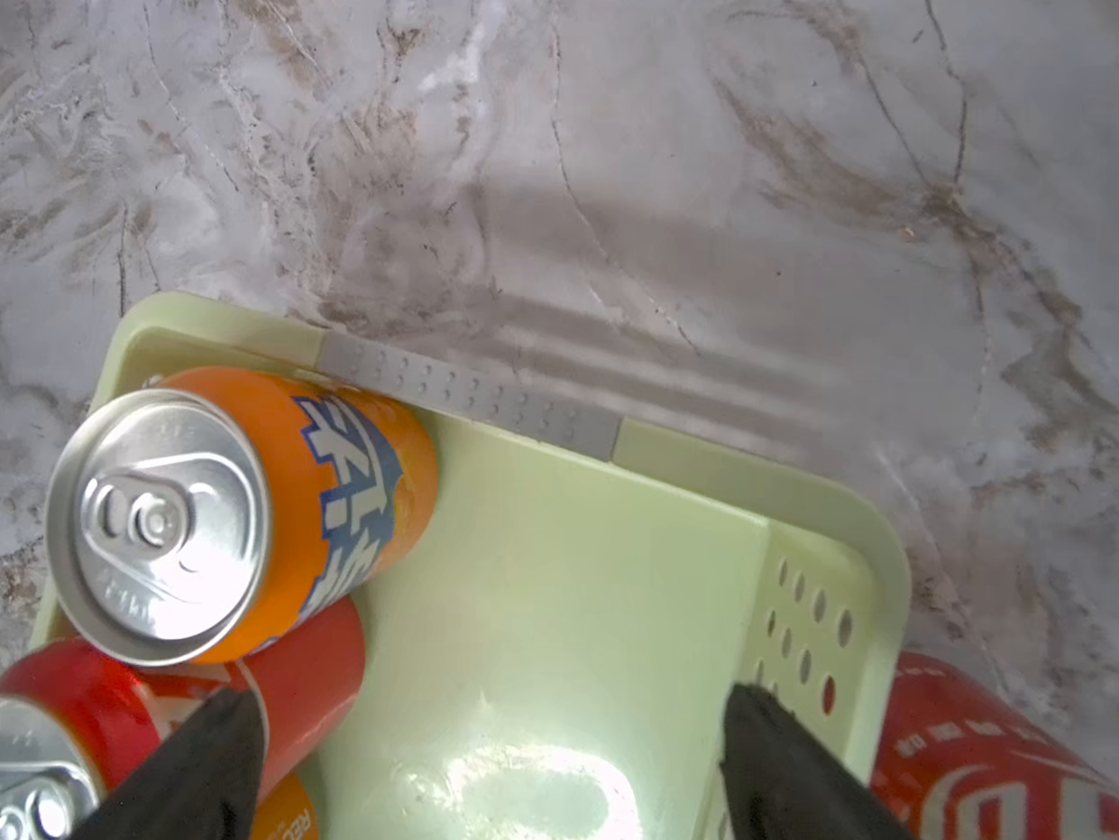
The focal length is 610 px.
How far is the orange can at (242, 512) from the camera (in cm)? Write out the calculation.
Physical size: about 5.9 cm
Edge pixels: (187, 371), (288, 630)
Size in the image = sqrt((288 - 187)^2 + (630 - 371)^2) = 278 px
Distance = focal length * physical size / size in the image = 610 * 5.9 / 278 = 12.9 cm
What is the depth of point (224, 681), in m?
0.160
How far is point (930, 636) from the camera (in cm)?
19.6
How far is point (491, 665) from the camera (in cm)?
22.4
